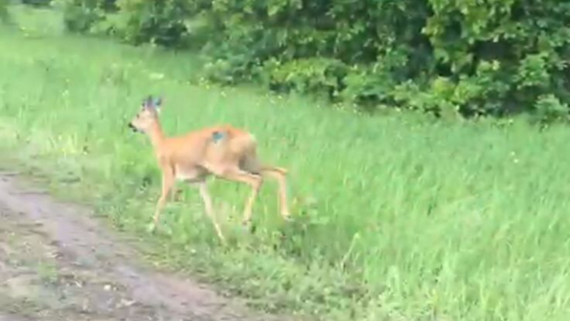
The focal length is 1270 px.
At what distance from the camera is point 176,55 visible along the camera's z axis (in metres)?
21.6

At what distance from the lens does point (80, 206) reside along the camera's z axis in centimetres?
920

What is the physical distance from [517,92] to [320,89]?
2.83 meters

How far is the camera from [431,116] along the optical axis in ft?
51.5

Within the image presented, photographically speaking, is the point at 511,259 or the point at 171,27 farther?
the point at 171,27

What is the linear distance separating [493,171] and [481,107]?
537 centimetres

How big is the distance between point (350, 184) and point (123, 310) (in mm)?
2827

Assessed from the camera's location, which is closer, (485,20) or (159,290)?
(159,290)

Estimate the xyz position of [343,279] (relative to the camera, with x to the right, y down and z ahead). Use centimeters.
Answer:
(34, 69, 740)

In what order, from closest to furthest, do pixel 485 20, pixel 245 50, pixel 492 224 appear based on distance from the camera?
pixel 492 224
pixel 485 20
pixel 245 50

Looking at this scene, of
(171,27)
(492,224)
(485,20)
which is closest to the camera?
(492,224)

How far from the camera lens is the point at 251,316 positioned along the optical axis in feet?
22.7

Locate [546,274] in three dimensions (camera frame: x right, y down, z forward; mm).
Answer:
(1490, 651, 7250)

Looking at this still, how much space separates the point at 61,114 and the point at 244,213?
453 centimetres

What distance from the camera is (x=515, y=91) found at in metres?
16.0

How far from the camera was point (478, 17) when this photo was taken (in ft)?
51.9

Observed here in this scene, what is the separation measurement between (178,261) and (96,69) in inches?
390

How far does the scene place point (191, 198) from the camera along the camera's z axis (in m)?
9.18

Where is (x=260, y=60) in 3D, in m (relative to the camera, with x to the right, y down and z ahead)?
(-0.35, -1.46, 18.59)

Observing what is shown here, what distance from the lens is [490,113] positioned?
628 inches

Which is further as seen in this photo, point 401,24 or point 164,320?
point 401,24

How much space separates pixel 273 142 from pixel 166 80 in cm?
659

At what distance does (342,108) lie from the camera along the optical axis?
639 inches
